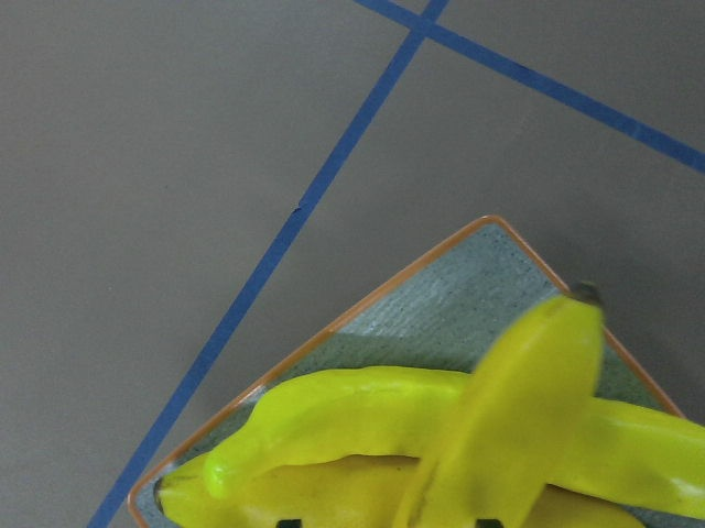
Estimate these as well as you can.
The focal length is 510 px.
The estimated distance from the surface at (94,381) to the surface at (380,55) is 26.3 cm.
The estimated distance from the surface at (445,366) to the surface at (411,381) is 3.5 cm.
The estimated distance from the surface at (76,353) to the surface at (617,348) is 29.7 cm.
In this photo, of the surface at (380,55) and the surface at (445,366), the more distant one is the surface at (380,55).
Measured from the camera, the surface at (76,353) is 31.1 cm away.
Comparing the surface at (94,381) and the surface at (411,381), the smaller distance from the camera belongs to the surface at (411,381).
